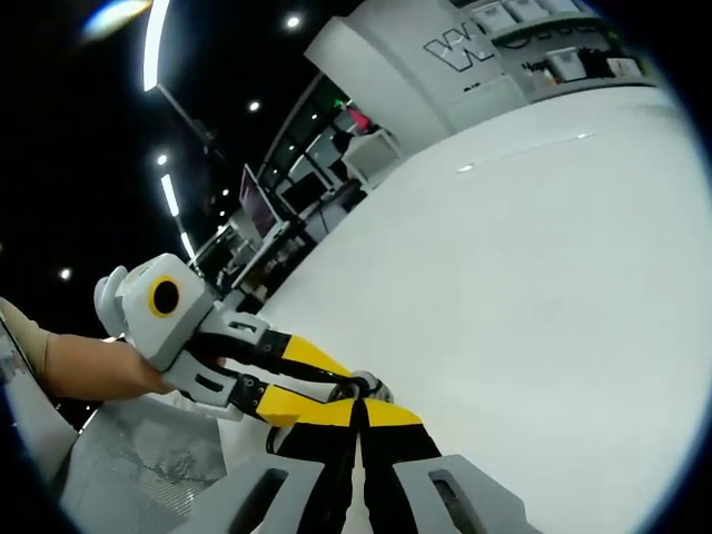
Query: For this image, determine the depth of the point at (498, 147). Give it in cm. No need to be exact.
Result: 36cm
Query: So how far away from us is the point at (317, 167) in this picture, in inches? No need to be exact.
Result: 137in
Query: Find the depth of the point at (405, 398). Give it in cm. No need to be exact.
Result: 13cm
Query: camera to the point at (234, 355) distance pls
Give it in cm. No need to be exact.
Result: 17cm
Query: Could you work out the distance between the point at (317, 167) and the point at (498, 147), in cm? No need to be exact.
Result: 363cm
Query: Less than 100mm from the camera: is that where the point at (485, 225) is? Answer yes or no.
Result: no
